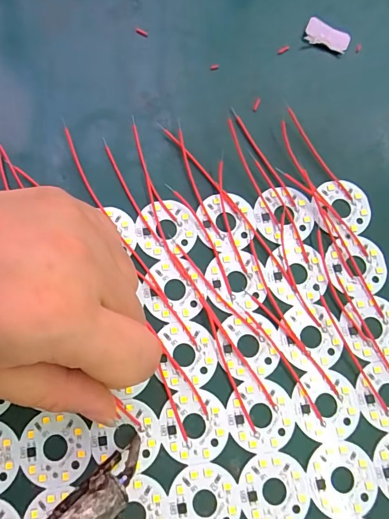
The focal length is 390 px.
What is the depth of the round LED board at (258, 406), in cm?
17.5
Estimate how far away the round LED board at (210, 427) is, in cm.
17.3
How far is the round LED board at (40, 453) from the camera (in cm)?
16.9
